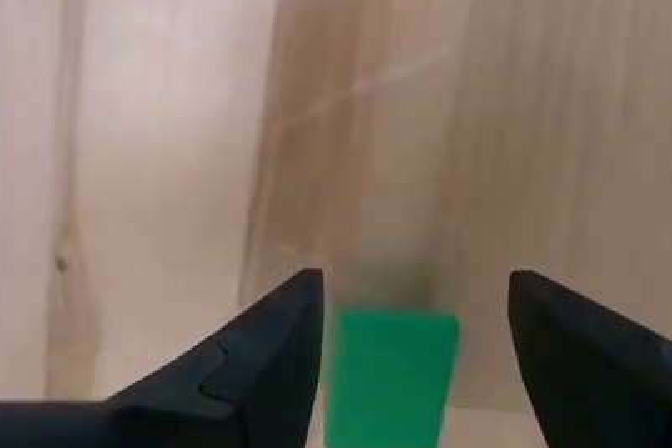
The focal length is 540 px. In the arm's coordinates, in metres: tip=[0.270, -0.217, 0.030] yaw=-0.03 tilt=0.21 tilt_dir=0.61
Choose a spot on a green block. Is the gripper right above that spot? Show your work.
Green block: at (392, 343)
Going straight down, the gripper lands at: (383, 252)
Error right in the image ≈ 0.000 m
Error up in the image ≈ -0.019 m
Image right, in the arm's axes = (cos(yaw), sin(yaw)) = (cos(-0.03), sin(-0.03)) = (1.000, -0.030)
Image up, in the arm's axes = (-sin(yaw), cos(yaw)) = (0.030, 1.000)
Move = error right · image right + error up · image up = 0.000 · (1.000, -0.030) + (-0.019) · (0.030, 1.000) = (-0.001, -0.019) m
Target = tip + move = (0.270, -0.217) + (-0.001, -0.019) = (0.269, -0.236) m
Distance to move = √((-0.001)² + (-0.019)²) = 0.019 m
Lined up (within 0.02 m)? 0.019 < 0.02, so yes
